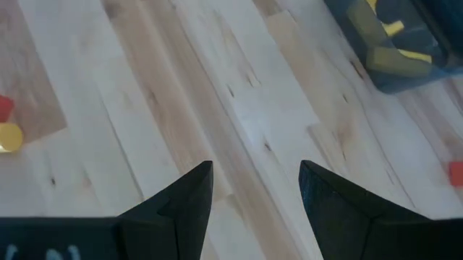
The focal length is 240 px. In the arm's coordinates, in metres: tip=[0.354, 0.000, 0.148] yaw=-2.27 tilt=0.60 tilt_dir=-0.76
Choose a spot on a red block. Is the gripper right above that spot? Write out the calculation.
Red block: at (7, 104)
Going straight down, the gripper lands at: (238, 181)
Gap right in the picture ≈ -0.250 m
Gap up in the picture ≈ 0.078 m
Picture right, in the arm's axes = (cos(yaw), sin(yaw)) = (cos(-2.27), sin(-2.27)) = (-0.644, -0.765)
Picture up, in the arm's axes = (-sin(yaw), cos(yaw)) = (0.765, -0.644)
Move = gap right × picture right + gap up × picture up = -0.250 × (-0.644, -0.765) + 0.078 × (0.765, -0.644) = (0.221, 0.141) m
New position = tip + move = (0.354, 0.000) + (0.221, 0.141) = (0.575, 0.141) m
Distance to move = √(0.221² + 0.141²) = 0.262 m
Lined up (within 0.02 m)? 0.262 ≥ 0.02, so no
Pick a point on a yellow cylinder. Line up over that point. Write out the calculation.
Yellow cylinder: at (10, 130)
Going straight down, the gripper lands at: (238, 181)
Gap right in the picture ≈ -0.236 m
Gap up in the picture ≈ 0.049 m
Picture right, in the arm's axes = (cos(yaw), sin(yaw)) = (cos(-2.27), sin(-2.27)) = (-0.644, -0.765)
Picture up, in the arm's axes = (-sin(yaw), cos(yaw)) = (0.765, -0.644)
Move = gap right × picture right + gap up × picture up = -0.236 × (-0.644, -0.765) + 0.049 × (0.765, -0.644) = (0.189, 0.149) m
New position = tip + move = (0.354, 0.000) + (0.189, 0.149) = (0.543, 0.149) m
Distance to move = √(0.189² + 0.149²) = 0.241 m
Already lined up (within 0.02 m)? 0.241 ≥ 0.02, so no
